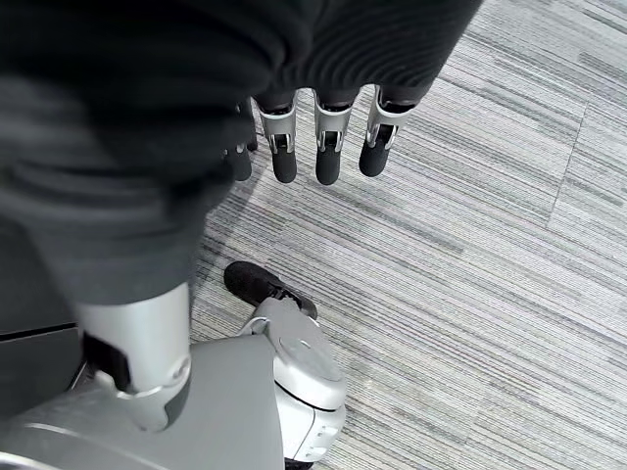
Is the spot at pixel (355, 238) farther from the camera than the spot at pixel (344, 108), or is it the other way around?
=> The spot at pixel (355, 238)
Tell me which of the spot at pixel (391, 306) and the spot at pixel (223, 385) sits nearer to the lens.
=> The spot at pixel (223, 385)
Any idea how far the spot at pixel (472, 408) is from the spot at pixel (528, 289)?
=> 25.7 cm
